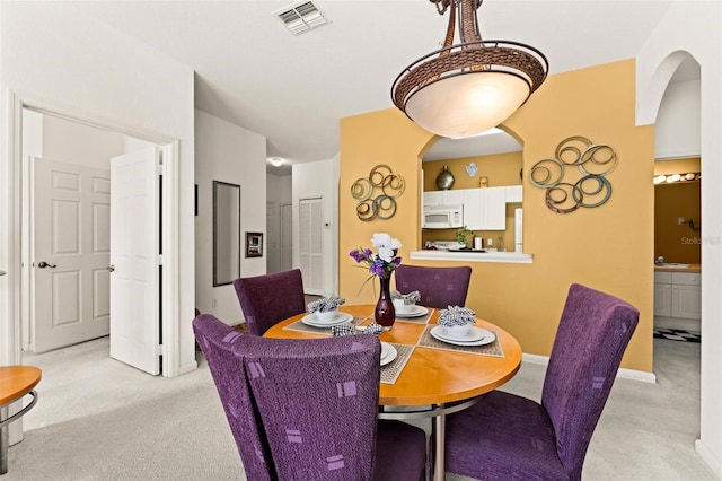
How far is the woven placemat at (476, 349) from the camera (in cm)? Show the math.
Edges: (421, 336), (501, 346)
Physical size ~ 33.1 cm
Size in the image = sqrt((501 - 421)**2 + (346 - 336)**2) = 81 px
Focal length ~ 320 px
Distance from the camera = focal length * physical size / size in the image = 320 * 33.1 / 81 = 130.8 cm
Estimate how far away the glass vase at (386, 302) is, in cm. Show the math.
Edges: (385, 276), (385, 329)
Physical size ~ 26.3 cm
Size in the image = 329 - 276 = 53 px
Distance from the camera = focal length * physical size / size in the image = 320 * 26.3 / 53 = 158.8 cm
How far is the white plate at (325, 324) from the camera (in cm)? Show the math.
Edges: (301, 321), (353, 318)
Physical size ~ 27.4 cm
Size in the image = sqrt((353 - 301)**2 + (321 - 318)**2) = 52 px
Distance from the camera = focal length * physical size / size in the image = 320 * 27.4 / 52 = 168.6 cm
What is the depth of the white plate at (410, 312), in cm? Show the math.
Edges: (395, 314), (428, 309)
Physical size ~ 18.7 cm
Size in the image = sqrt((428 - 395)**2 + (314 - 309)**2) = 33 px
Distance from the camera = focal length * physical size / size in the image = 320 * 18.7 / 33 = 181.3 cm
